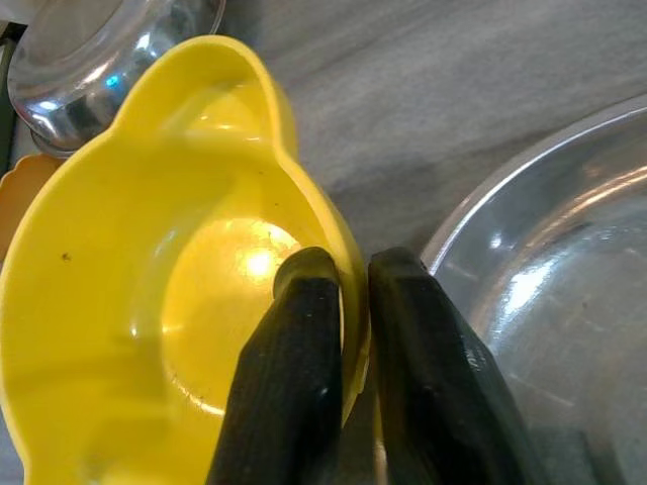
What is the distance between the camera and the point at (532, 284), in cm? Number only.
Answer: 12.2
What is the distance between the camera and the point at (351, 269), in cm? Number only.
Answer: 8.8
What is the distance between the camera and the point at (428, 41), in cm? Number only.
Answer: 19.0
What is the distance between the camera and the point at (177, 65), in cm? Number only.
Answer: 12.4
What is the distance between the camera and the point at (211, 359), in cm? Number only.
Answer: 15.2
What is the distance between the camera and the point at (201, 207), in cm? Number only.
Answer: 15.7
